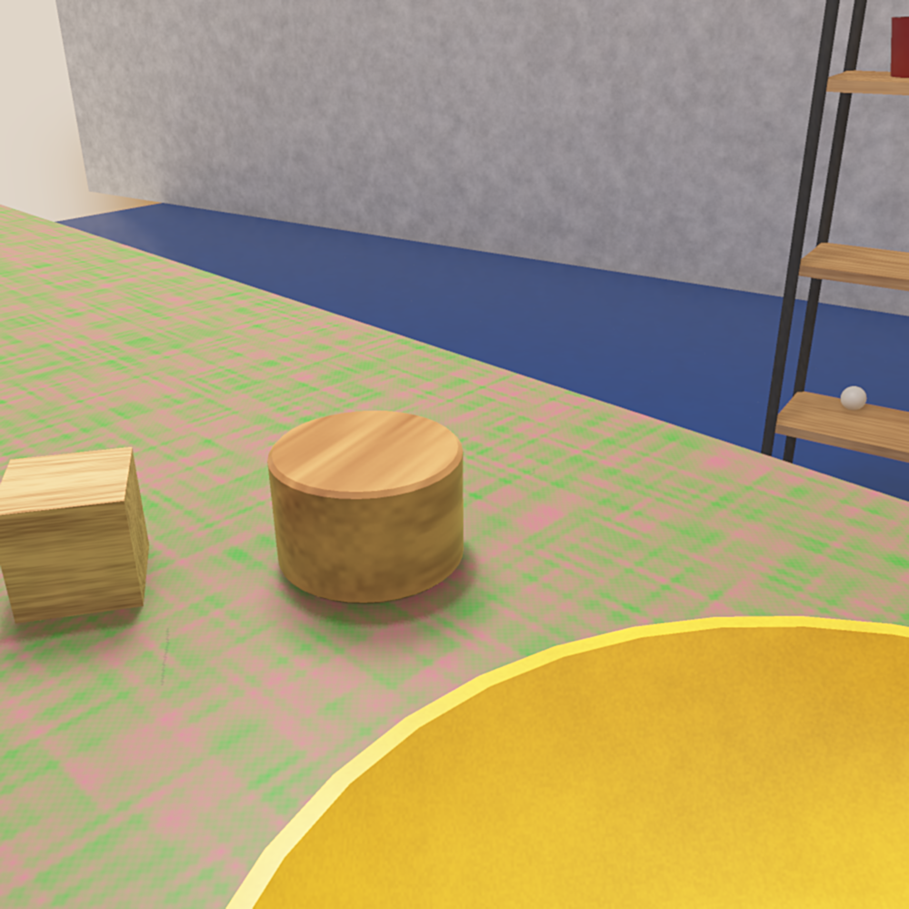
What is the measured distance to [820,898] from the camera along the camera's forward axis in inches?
6.16

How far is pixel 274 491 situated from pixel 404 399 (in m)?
0.128

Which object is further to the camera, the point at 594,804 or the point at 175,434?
the point at 175,434

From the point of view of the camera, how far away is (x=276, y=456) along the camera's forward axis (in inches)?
9.92

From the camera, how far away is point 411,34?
376.0 centimetres

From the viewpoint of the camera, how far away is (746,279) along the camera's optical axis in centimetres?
339.6

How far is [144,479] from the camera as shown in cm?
31.3

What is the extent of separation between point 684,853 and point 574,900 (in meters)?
0.021

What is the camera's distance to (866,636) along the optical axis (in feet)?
0.543

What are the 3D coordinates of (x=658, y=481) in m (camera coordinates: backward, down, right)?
(-0.308, 0.009, 0.065)

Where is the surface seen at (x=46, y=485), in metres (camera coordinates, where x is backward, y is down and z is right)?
(-0.243, 0.008, -0.103)

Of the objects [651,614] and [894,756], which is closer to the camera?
[894,756]

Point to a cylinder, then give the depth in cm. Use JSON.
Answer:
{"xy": [367, 505], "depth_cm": 23.5}

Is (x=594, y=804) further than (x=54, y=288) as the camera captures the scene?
No

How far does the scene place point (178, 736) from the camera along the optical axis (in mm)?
206

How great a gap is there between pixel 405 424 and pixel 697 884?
147mm

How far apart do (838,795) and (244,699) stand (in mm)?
124

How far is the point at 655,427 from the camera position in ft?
1.130
